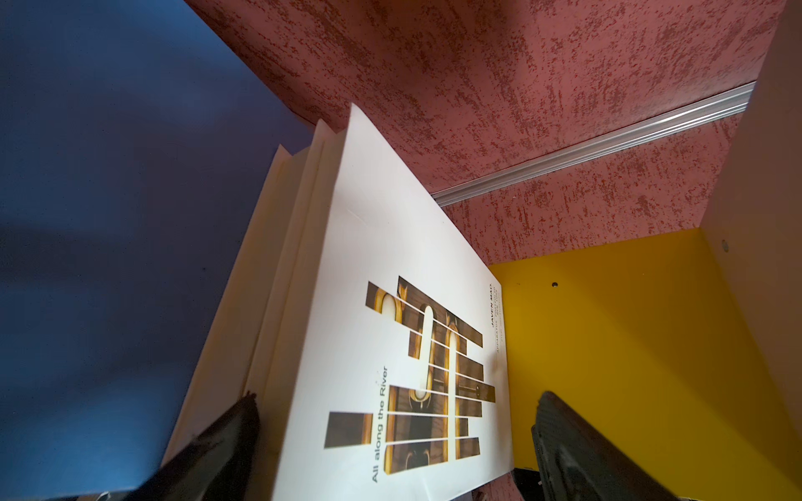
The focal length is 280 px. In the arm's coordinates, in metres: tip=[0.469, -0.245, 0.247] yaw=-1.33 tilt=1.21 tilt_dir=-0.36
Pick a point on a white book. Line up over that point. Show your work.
White book: pixel (374, 366)
Spot straight below the gripper: (344, 409)
Offset right in the image ≈ 0.017 m
Offset up in the image ≈ 0.014 m
Image right, in the arm's axes = (cos(yaw), sin(yaw)) = (cos(-1.33), sin(-1.33)) = (0.238, -0.971)
Image up, in the arm's axes = (-sin(yaw), cos(yaw)) = (0.971, 0.238)
Move = offset right · image right + offset up · image up = 0.017 · (0.238, -0.971) + 0.014 · (0.971, 0.238) = (0.018, -0.013) m
New position = tip + move = (0.469, -0.245) + (0.018, -0.013) = (0.487, -0.258) m
Distance to move = √(0.018² + (-0.013)²) = 0.022 m
Lined up before the move (within 0.02 m)? 0.022 ≥ 0.02, so no
